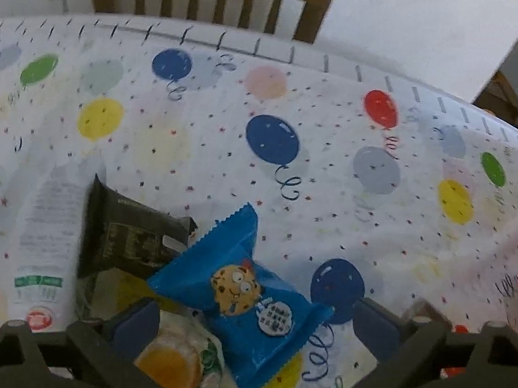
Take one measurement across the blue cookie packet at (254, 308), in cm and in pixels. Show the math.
Real span ≈ 8.0 cm
Opposite edges: (197, 242), (295, 354)
Span in pixels = √((295 - 197)² + (354 - 242)²) = 149 px
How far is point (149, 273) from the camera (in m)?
0.17
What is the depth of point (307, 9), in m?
0.52
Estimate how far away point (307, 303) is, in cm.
18.3
